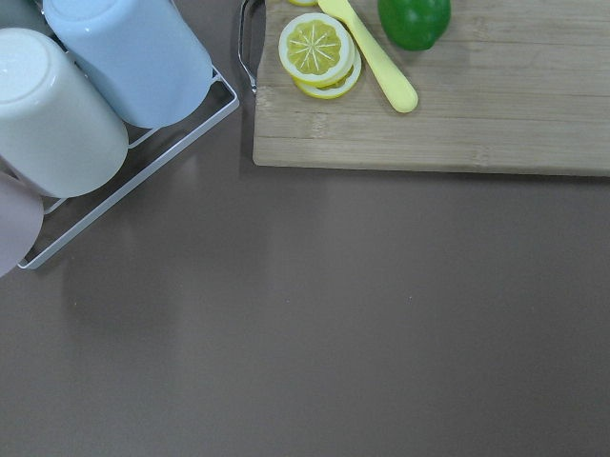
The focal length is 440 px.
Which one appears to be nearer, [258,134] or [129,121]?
[129,121]

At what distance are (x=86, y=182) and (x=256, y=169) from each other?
138 millimetres

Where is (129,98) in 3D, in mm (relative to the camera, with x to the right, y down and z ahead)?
(-108, -81, 271)

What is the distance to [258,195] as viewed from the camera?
0.375 m

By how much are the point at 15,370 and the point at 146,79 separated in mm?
270

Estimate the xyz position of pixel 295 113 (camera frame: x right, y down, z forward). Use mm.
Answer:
(-8, -98, 369)

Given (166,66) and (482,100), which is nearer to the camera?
(166,66)

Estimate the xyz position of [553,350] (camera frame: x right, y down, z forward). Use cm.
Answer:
(19.8, 9.6, 35.3)

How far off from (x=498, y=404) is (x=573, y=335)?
0.081 metres

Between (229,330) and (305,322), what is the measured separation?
63 mm

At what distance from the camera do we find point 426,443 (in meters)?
0.347

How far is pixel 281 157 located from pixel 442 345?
0.200 metres

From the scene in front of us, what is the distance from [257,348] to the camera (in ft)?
1.180

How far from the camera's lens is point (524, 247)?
36.4 cm

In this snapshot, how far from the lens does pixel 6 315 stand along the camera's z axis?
1.209 feet

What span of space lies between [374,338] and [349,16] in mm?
266

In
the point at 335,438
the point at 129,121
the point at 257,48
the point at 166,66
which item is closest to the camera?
the point at 166,66

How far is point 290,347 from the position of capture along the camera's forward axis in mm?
359

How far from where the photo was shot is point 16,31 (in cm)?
22.9

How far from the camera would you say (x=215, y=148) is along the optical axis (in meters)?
0.382

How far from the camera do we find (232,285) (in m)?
0.366

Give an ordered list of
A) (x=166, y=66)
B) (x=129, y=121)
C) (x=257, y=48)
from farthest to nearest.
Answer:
(x=257, y=48), (x=129, y=121), (x=166, y=66)
